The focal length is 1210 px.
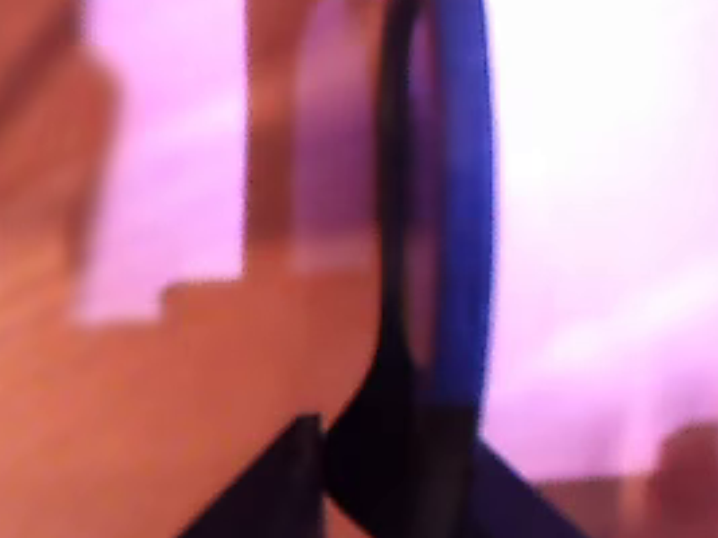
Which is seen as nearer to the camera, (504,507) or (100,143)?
(504,507)

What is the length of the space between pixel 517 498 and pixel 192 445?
5.0cm

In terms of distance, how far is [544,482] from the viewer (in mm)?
156

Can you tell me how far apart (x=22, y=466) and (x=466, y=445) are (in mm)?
70

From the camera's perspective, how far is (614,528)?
15.9cm

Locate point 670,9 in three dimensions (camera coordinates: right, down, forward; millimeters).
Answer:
(37, -31, 142)

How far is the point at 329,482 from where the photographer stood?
123mm

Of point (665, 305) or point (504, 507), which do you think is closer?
point (504, 507)

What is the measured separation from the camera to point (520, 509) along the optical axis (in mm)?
109

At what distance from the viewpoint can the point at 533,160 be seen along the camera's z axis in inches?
5.70

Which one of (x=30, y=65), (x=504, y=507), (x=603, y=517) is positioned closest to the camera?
(x=504, y=507)

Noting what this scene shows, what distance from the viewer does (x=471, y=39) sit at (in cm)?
9.2

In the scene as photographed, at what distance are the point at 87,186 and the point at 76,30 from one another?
18 millimetres

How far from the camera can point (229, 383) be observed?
0.481 ft

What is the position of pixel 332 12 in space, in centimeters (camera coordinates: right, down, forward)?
(-0.3, -2.9, 13.7)

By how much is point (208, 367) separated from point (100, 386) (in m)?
0.01

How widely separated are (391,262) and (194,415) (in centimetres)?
3.0

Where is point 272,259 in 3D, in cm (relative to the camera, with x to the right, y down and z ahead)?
(-1.0, -0.1, 14.3)

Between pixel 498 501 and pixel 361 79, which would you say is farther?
pixel 361 79

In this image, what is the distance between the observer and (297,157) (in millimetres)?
141

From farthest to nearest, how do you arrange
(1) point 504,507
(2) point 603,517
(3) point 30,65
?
(2) point 603,517, (3) point 30,65, (1) point 504,507

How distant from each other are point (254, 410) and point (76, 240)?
0.097 feet

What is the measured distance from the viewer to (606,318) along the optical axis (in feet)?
0.50
